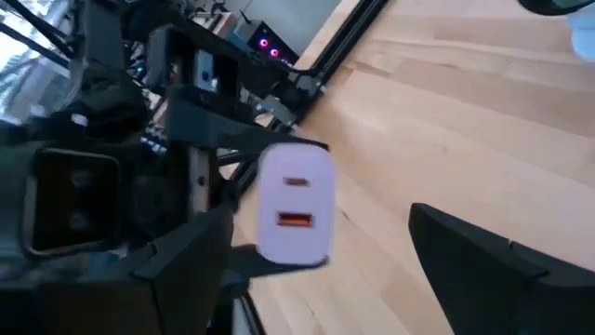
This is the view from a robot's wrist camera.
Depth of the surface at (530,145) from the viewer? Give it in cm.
Around 34.0 centimeters.
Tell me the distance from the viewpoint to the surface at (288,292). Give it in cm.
Around 48.7 centimeters.
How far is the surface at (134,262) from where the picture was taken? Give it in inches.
Around 2.6 inches.
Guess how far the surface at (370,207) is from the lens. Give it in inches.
Around 17.8 inches.
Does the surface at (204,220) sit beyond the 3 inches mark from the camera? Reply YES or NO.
YES.
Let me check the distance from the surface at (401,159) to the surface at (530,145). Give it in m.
Around 0.158 meters.
